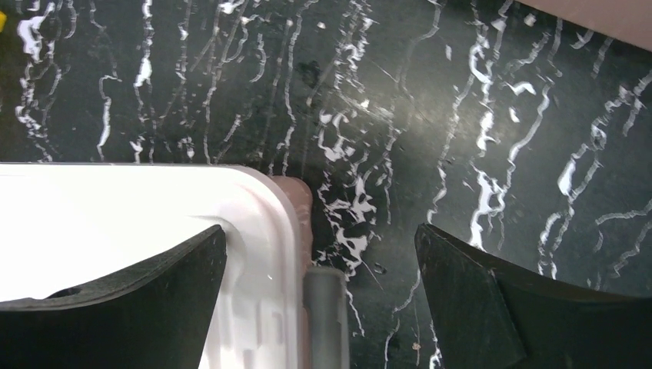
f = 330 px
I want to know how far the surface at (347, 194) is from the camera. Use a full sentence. From the lens, the surface at (347, 194) is about 28.9 cm away.
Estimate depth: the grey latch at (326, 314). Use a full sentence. The z-distance from the camera to the grey latch at (326, 314) is 17.5 cm.
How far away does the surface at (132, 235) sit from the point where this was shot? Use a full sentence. The camera sees the surface at (132, 235) at a depth of 19.1 cm.
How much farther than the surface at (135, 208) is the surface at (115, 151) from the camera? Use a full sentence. Subtracting the depth of the surface at (135, 208) from that of the surface at (115, 151) gives 13.7 cm.
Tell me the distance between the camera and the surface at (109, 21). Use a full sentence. From where the picture was taken, the surface at (109, 21) is about 30.1 cm away.
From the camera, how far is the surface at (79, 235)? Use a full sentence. In camera coordinates, the surface at (79, 235) has a depth of 19.9 cm.
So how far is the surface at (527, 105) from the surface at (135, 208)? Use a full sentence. Going straight from the surface at (527, 105) to the surface at (135, 208) covers 27.8 cm.
